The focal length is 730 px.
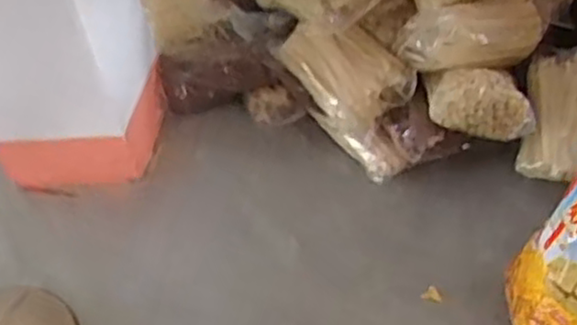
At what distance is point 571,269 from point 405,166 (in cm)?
64.2

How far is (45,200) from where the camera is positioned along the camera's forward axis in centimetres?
196.9

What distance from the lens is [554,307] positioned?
4.355 feet

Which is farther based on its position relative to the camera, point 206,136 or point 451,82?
point 206,136

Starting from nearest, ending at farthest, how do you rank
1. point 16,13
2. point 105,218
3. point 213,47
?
point 16,13, point 105,218, point 213,47

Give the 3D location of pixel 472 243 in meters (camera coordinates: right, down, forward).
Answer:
(0.467, 0.205, 1.820)

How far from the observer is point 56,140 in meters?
1.951

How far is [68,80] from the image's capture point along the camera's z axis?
6.000ft

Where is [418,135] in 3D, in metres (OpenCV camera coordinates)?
(0.318, -0.066, 1.771)

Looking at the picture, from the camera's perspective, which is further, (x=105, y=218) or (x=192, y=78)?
(x=192, y=78)

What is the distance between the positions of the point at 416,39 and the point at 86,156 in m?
0.946

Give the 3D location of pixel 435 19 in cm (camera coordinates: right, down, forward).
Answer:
(34.9, -33.8, 173.4)

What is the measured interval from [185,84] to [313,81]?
0.403m

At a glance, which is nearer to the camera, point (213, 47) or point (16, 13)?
point (16, 13)

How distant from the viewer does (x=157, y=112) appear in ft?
6.853

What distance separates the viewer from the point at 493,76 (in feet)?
5.713

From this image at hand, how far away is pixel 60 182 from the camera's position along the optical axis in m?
2.153

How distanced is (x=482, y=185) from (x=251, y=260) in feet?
2.017

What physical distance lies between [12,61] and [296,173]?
28.75 inches

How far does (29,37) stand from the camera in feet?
5.663

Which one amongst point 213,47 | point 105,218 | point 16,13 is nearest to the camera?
point 16,13

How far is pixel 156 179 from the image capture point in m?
1.973

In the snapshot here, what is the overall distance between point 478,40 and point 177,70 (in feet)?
2.765
